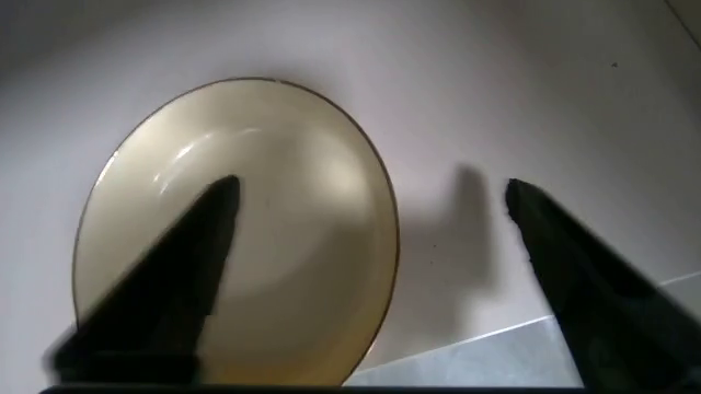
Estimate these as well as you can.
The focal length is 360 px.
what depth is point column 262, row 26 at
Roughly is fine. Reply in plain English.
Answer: Measured from the camera, point column 262, row 26 is 19 cm away.
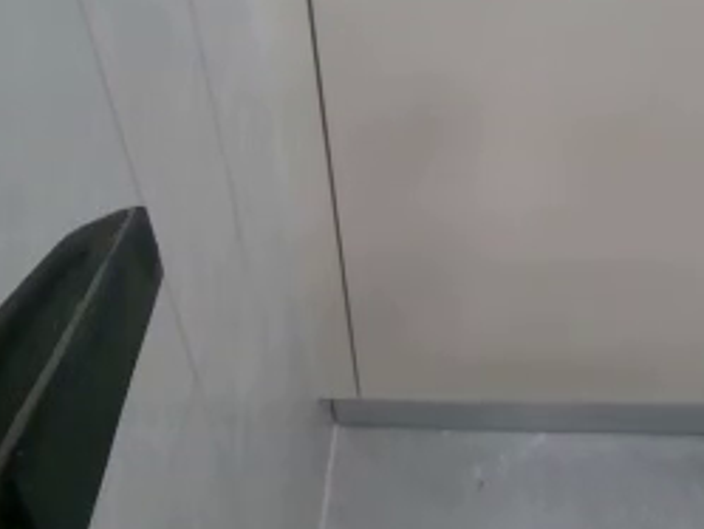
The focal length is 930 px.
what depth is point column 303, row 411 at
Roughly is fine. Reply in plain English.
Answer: Measured from the camera, point column 303, row 411 is 68 cm away.
